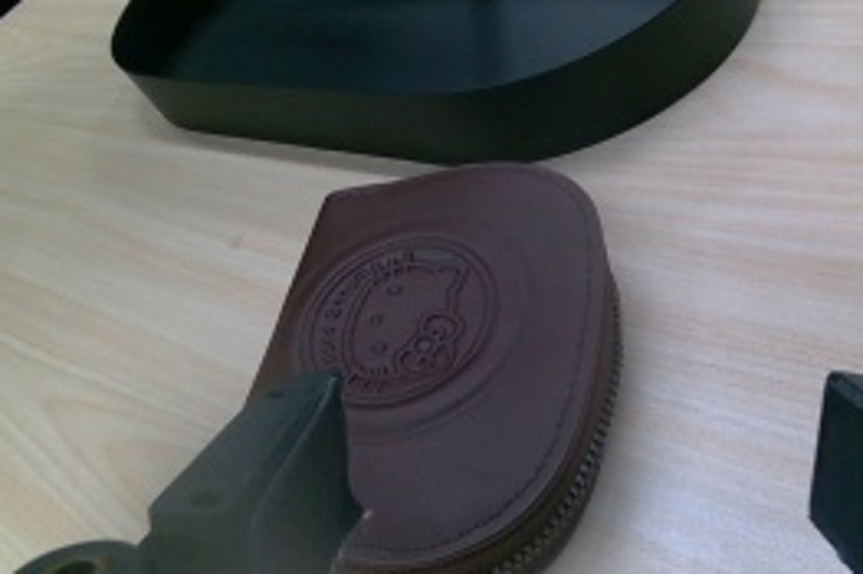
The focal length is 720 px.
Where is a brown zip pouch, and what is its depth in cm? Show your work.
Position in the image: (454, 306)
Opposite edges: (254, 385), (615, 385)
Size in the image = 615 - 254 = 361 px
Real size ≈ 8.6 cm
Depth = focal length · real size / size in the image = 720 · 8.6 / 361 = 17.2 cm
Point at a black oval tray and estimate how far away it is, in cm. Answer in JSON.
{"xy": [424, 67], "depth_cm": 27.4}
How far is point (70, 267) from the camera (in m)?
0.284
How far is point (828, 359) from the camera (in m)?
0.157
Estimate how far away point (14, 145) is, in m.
0.369
